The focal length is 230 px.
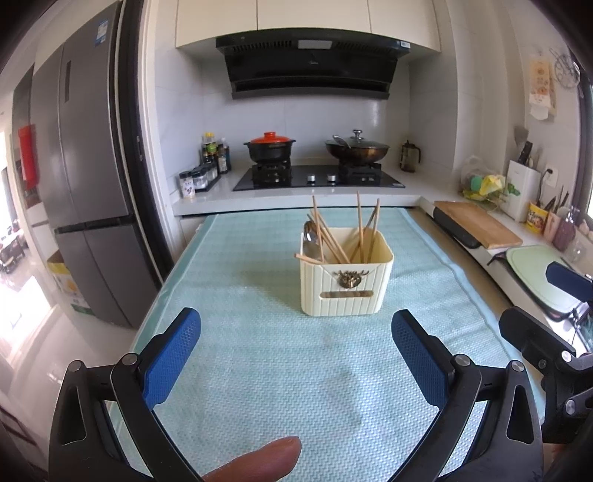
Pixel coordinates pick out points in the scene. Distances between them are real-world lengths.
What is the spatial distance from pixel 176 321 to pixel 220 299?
40.6cm

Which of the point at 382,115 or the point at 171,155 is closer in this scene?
the point at 171,155

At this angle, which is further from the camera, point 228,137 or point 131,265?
point 228,137

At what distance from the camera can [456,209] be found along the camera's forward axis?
664 mm

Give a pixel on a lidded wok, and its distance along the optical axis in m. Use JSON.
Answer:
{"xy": [357, 148], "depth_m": 0.920}

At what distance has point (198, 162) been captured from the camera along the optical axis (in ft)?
3.69

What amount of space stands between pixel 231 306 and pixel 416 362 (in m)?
0.43

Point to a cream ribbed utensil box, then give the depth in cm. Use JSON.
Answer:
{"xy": [347, 287], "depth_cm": 38.3}

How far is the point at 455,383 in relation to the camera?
0.178 feet

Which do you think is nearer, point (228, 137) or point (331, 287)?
point (331, 287)

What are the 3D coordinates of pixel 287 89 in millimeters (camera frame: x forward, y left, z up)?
(1029, 42, 846)

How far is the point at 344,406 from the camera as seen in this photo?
0.27 metres

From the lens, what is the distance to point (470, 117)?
2.345ft

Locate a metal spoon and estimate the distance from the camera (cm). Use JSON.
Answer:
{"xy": [310, 232], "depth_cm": 45.2}

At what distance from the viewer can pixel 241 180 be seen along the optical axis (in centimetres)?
105.0

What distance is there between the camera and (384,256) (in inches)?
15.89

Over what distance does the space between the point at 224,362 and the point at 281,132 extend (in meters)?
1.25

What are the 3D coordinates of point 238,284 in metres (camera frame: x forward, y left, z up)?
(0.518, 0.130, -0.090)

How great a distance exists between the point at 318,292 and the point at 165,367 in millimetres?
338

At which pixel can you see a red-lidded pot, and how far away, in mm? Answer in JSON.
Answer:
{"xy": [270, 147], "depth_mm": 970}

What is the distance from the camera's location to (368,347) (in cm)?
35.7

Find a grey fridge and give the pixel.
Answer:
(85, 167)

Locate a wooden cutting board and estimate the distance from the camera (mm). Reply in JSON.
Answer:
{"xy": [478, 224], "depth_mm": 566}
